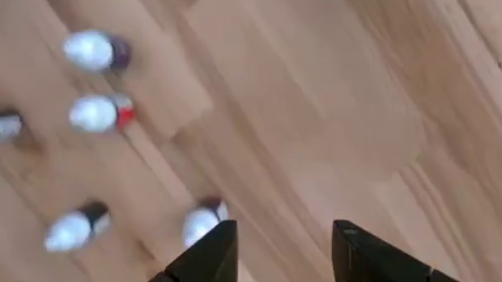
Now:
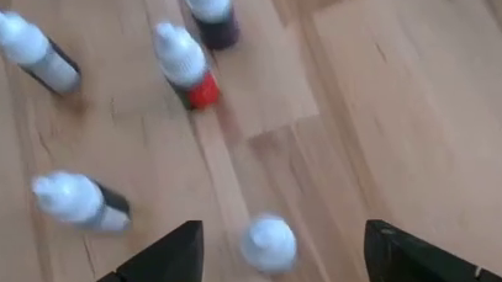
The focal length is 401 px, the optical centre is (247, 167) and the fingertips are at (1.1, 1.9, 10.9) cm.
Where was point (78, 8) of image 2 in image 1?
out of view
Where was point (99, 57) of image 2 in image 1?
[27, 97]
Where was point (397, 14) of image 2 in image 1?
out of view
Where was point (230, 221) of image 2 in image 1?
[181, 205]
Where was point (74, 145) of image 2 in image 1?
[47, 174]
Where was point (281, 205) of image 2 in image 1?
[212, 185]
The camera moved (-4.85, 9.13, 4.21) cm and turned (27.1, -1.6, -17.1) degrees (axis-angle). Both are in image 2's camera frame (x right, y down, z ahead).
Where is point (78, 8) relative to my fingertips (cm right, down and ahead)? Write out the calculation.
In image 1: out of view, so can't triangulate
Depth by eye: about 21.1 cm
Right of the camera: about -9.0 cm
Down from the camera: about -8.5 cm
From the fingertips = (right, down, depth) - fingertips = (-9.0, -8.5, 21.1) - (1.1, 1.9, 10.9) = (-10.1, -10.4, 10.2) cm
Between the fingers? no
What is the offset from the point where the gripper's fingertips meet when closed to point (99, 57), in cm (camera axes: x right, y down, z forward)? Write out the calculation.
In image 1: (27, 97)
Lens distortion: small
Corrected for the turn = (27, 97) rotated by (-27.1, 1.6, 17.1) degrees = (44, 227)
Disparity in y = 227 - 57 = 170 px
Pixels from centre = 227 - 167 = 60 px
Depth = (focal length * move down - pixels from centre * move ahead) / disparity = (401 * 9.13 - 60 * 4.21) / 170 = (3661.13 - 252.6) / 170 = 3408.53 / 170 = 20.1 cm
Right of the camera = (x - centre x) * depth / focal length = (99 - 247) * 20.1 / 401 = -7.4 cm
Down from the camera = (y - centre y) * depth / focal length = (57 - 167) * 20.1 / 401 = -5.5 cm
From the fingertips = (right, down, depth) - fingertips = (-7.4, -5.5, 20.1) - (1.1, 1.9, 10.9) = (-8.5, -7.4, 9.2) cm
Between the fingers? no
